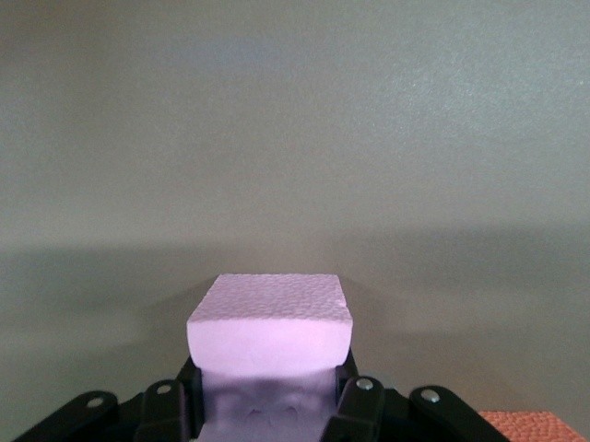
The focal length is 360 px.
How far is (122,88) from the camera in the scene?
0.174 m

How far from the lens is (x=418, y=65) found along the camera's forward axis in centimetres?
17.2

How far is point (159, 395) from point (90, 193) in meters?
0.117

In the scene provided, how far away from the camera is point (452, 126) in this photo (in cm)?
17.5

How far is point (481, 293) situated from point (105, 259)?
7.74 inches

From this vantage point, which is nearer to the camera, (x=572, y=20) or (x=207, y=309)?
(x=207, y=309)

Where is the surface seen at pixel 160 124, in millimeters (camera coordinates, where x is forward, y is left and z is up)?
(176, 68, 48)

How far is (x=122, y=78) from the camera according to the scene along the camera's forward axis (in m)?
0.174

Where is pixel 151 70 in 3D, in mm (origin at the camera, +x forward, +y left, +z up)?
(173, 71, 74)

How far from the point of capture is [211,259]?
0.183 meters

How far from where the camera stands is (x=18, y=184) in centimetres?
18.1

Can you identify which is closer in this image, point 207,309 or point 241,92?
point 207,309

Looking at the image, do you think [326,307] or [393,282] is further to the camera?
[393,282]

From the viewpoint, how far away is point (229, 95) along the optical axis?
17.4cm

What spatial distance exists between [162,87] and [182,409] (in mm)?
144

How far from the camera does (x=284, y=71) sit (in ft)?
0.566

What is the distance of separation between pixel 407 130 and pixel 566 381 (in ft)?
0.527
